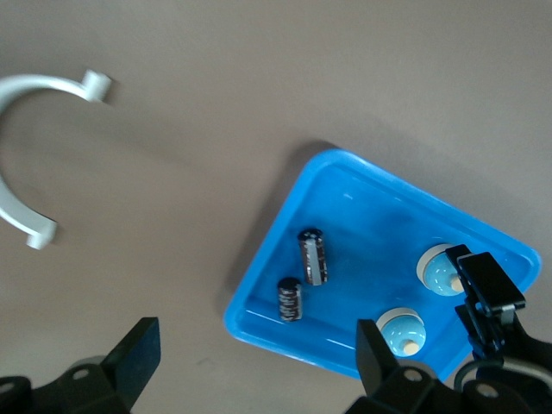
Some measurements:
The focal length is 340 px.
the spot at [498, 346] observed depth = 0.265 m
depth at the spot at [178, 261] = 0.400 m
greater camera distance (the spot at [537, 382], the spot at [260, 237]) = The spot at [260, 237]
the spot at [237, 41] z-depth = 0.315 m
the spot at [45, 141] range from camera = 0.335 m
